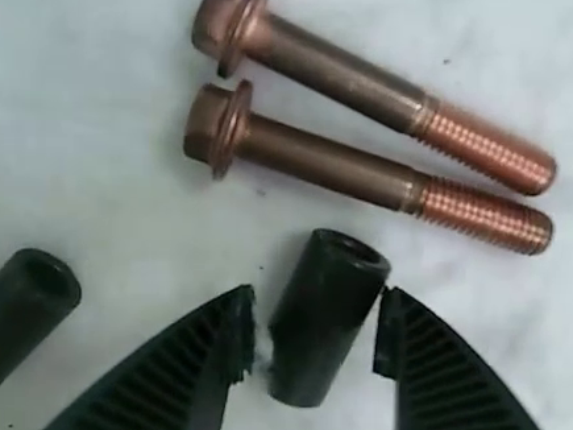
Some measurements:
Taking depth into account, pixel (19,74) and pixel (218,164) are 5.6 centimeters apart.
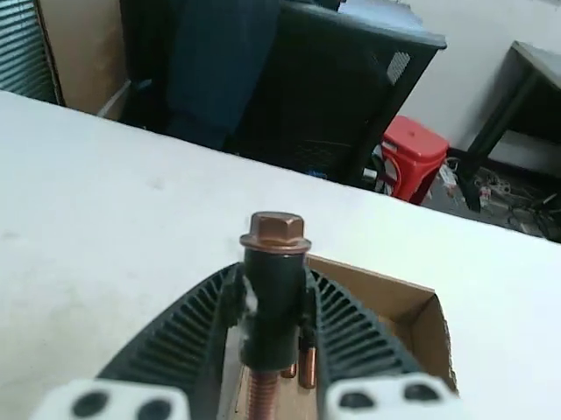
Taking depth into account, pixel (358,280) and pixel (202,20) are 36.4 centimeters apart.
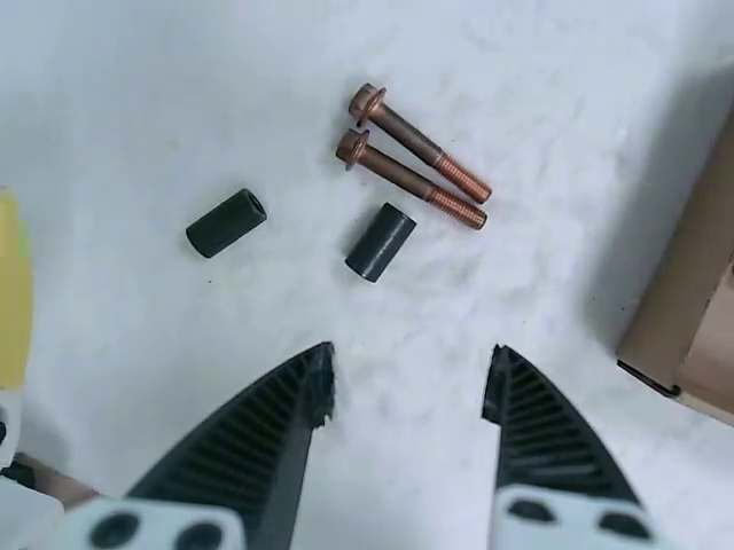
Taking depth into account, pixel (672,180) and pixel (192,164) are 22.2 centimeters apart.
